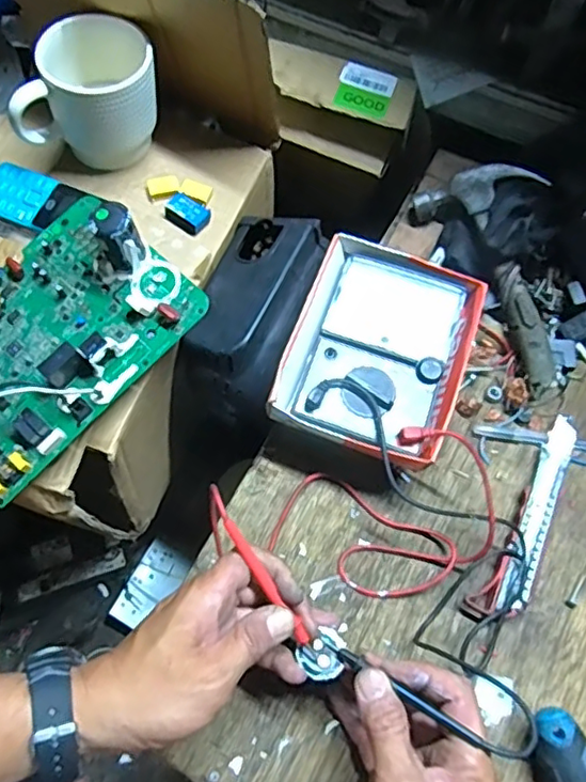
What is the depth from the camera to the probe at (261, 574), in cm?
39.2
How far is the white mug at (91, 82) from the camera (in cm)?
54.6
